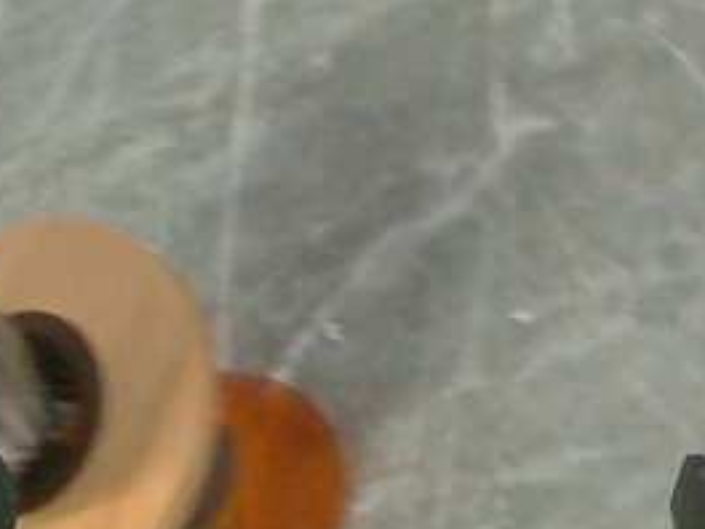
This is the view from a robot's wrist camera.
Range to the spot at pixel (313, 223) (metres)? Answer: 0.484 metres.
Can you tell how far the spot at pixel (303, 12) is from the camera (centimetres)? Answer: 52.0 centimetres.
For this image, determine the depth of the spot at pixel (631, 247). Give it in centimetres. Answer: 42.8 centimetres.
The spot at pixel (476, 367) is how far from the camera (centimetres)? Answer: 43.6 centimetres.
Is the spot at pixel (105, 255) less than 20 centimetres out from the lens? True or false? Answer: False.
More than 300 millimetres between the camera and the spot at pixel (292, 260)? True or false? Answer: True.
